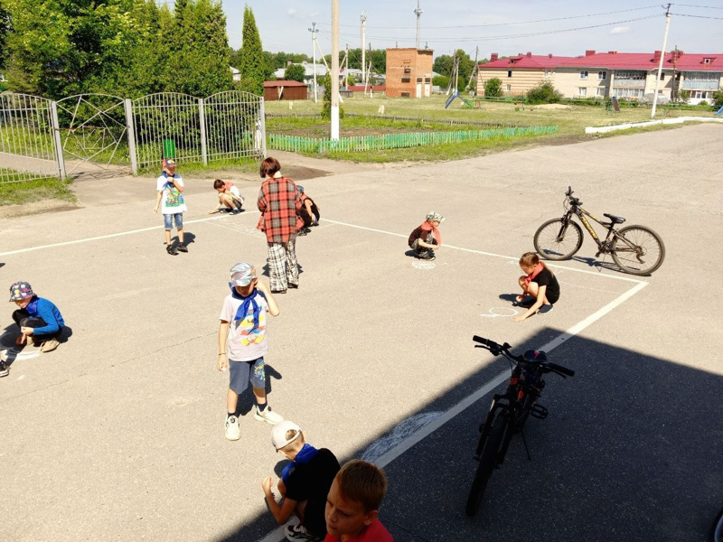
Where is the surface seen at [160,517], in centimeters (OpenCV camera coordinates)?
(-135, 166, 411)

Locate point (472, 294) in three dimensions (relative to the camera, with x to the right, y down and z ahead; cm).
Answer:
(157, 34, 864)

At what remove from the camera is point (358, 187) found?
17.3 metres

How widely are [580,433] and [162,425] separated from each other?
3577mm

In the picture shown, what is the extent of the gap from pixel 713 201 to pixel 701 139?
21.3 m

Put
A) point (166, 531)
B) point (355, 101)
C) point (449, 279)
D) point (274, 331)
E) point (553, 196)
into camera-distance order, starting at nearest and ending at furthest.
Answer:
point (166, 531) → point (274, 331) → point (449, 279) → point (553, 196) → point (355, 101)

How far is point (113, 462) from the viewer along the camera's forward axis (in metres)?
4.69

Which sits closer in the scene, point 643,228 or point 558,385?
point 558,385

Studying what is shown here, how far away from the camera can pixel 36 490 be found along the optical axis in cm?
436

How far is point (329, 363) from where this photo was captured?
21.1ft

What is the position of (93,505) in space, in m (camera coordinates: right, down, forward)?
(-1.85, 1.62, 4.20)

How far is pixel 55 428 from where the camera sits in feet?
16.9

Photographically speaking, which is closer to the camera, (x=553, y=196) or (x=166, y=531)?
(x=166, y=531)

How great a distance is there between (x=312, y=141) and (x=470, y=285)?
16.2 meters

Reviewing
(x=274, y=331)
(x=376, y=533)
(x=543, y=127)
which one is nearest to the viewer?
(x=376, y=533)

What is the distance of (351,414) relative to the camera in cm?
545

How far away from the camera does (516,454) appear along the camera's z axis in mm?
4934

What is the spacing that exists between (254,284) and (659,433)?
12.1ft

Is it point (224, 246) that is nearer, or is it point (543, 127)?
point (224, 246)

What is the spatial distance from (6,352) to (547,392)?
5.69 meters

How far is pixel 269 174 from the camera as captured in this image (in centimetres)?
807

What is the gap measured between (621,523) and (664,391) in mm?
2242

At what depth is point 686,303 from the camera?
27.8 ft
